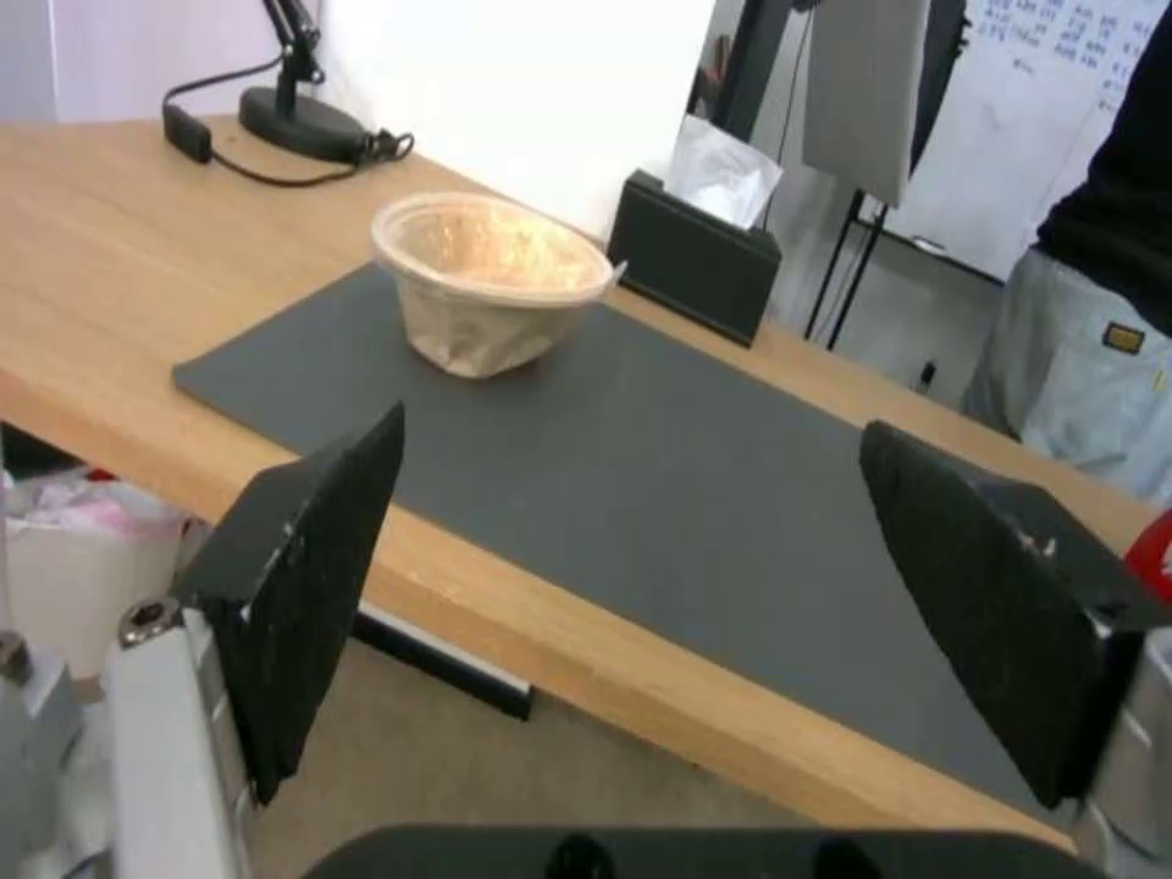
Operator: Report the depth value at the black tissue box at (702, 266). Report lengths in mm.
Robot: ~706 millimetres
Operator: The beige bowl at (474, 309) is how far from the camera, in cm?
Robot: ~37.8 centimetres
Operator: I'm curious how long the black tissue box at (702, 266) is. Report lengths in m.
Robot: ~0.193 metres
